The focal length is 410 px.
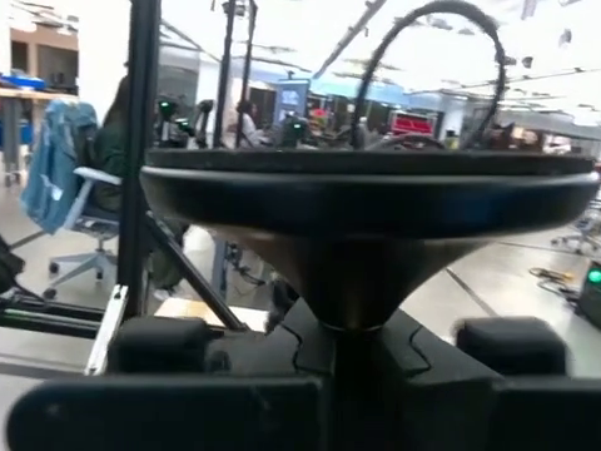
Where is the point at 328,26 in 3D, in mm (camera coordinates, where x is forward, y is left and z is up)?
(4651, -326, 2290)

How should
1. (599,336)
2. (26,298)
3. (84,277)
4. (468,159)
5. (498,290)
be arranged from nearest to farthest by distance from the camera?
(468,159) → (26,298) → (84,277) → (599,336) → (498,290)

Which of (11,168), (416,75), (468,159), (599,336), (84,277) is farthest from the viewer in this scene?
(416,75)

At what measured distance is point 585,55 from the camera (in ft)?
14.89

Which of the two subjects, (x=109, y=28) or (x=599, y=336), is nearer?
(x=599, y=336)

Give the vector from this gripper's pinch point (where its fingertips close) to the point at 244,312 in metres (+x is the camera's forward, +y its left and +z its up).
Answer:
(0.750, 0.128, -0.166)

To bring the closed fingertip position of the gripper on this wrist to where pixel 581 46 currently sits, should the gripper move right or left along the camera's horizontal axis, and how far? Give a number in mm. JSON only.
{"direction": "right", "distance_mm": 3189}

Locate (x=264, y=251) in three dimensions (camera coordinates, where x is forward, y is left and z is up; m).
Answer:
(0.065, 0.006, -0.004)

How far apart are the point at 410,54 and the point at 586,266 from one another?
317.8 centimetres

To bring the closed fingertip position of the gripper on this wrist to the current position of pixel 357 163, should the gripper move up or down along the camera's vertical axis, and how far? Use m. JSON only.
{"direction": "up", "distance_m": 0.025}

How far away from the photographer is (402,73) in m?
5.00

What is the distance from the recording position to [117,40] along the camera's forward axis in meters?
4.42

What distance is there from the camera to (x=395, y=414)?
0.206 feet

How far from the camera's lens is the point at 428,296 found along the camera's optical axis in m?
3.32

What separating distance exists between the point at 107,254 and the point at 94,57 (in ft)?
9.63

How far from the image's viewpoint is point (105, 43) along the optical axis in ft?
14.60

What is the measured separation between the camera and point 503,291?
11.839ft

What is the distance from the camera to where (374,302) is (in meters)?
0.07

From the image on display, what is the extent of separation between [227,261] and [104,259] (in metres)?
1.12

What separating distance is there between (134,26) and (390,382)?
0.64 meters

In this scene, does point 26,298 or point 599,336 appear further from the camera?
point 599,336

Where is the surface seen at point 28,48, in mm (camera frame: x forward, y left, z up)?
(4703, 3184, 2071)

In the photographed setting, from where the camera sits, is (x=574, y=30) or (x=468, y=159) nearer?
(x=468, y=159)

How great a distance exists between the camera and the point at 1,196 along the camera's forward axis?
3.87 meters

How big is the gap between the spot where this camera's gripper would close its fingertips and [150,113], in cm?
57.8

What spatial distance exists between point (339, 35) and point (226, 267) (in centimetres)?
369.3

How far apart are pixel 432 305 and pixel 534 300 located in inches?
40.67
